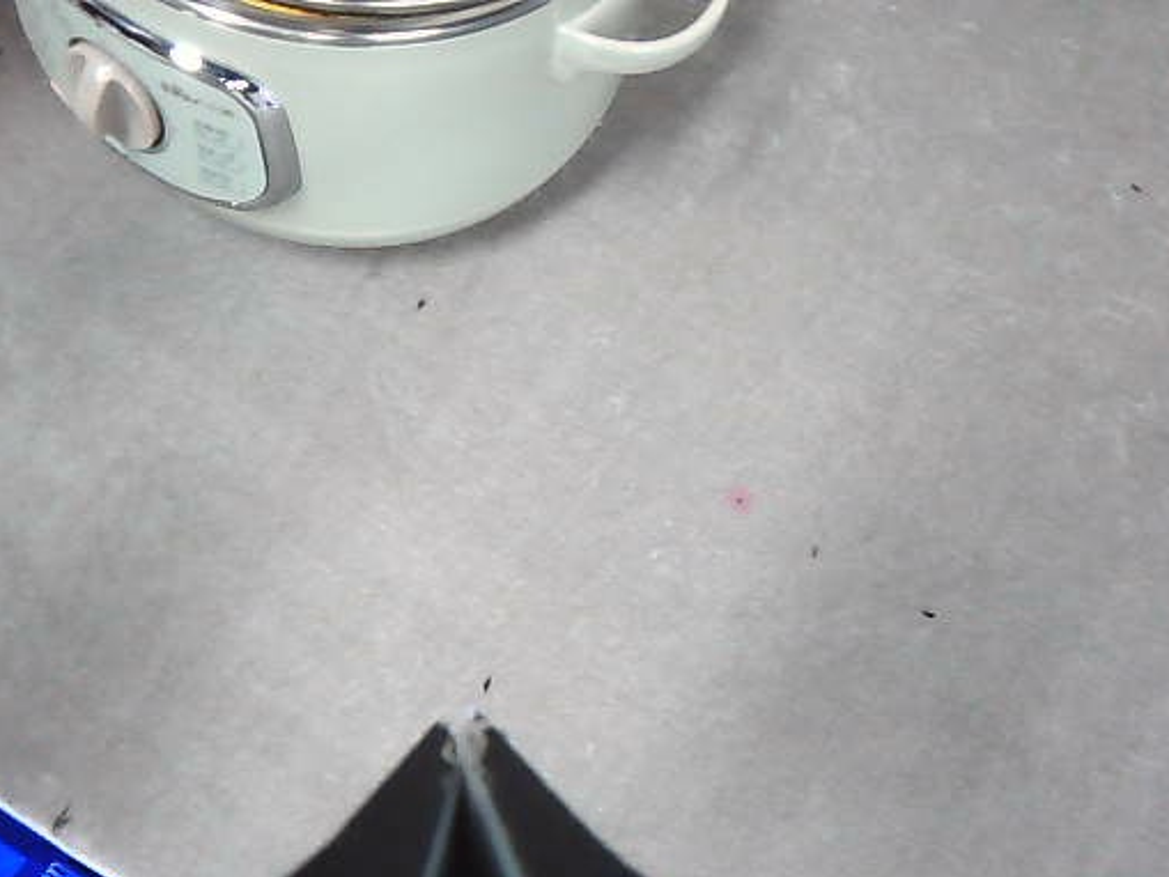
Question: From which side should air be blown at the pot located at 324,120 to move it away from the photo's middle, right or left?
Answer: Right

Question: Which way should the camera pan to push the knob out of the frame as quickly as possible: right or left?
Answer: Right

